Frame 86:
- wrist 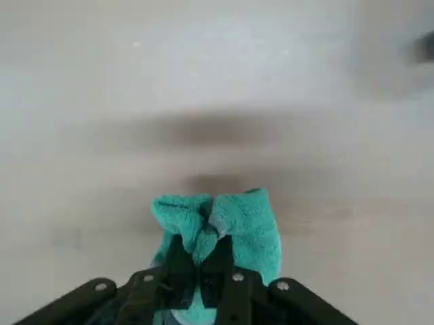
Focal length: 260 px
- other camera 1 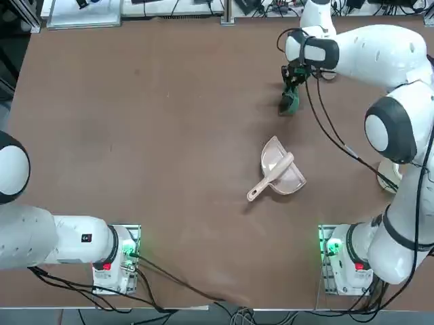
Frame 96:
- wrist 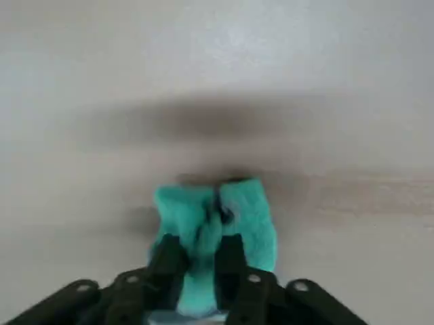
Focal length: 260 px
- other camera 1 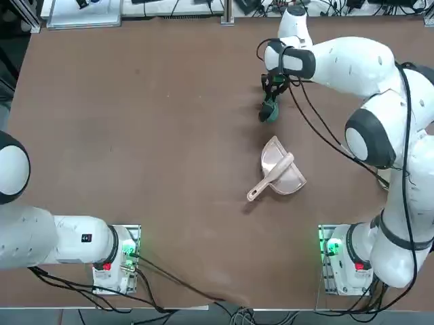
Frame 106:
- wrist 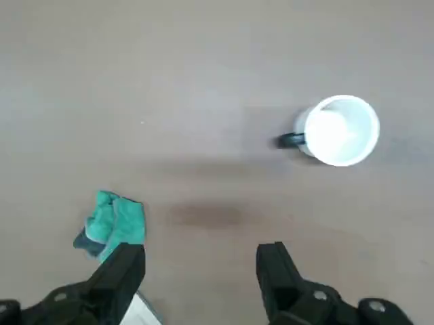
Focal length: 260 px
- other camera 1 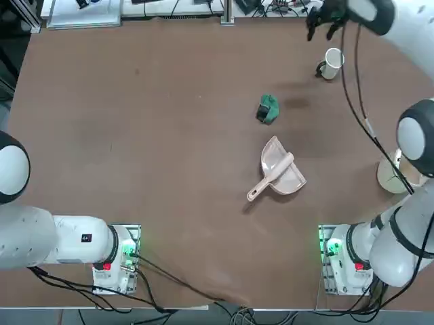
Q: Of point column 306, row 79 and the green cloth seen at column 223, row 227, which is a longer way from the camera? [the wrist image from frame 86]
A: As for point column 306, row 79 and the green cloth seen at column 223, row 227, the farther away is point column 306, row 79.
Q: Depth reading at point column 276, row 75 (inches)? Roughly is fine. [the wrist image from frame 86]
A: The z-distance from the camera to point column 276, row 75 is 8 inches.
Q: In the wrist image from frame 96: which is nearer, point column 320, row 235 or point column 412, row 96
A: Of point column 320, row 235 and point column 412, row 96, the camera is closer to point column 412, row 96.
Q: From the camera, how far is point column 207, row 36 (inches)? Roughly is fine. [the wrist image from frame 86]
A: The range from the camera to point column 207, row 36 is 8 inches.
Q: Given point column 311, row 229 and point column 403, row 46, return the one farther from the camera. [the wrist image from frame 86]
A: Given point column 311, row 229 and point column 403, row 46, the farther one from the lens is point column 311, row 229.
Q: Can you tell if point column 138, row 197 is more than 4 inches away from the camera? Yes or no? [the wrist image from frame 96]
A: Yes
